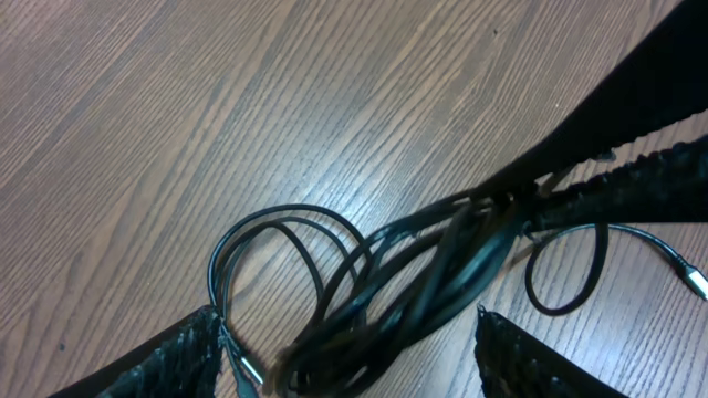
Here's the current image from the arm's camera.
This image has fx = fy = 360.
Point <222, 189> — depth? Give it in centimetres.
About 29.9 cm.
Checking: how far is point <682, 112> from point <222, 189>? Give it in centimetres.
About 28.7 cm.
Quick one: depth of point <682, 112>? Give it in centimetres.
About 7.4 cm.
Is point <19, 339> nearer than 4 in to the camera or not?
No.
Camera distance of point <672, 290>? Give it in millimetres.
About 277 mm.
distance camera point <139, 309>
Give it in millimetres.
About 279 mm.
